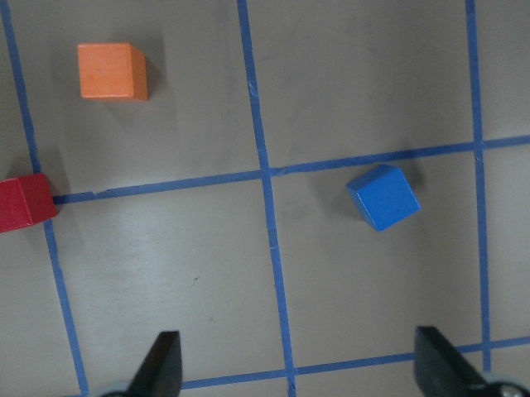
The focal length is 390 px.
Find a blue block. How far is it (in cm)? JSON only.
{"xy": [383, 198], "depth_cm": 38.1}
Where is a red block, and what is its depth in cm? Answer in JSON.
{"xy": [26, 202], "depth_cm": 37.7}
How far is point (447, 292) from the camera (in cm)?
45.1
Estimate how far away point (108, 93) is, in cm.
36.1
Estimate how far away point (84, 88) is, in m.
0.360
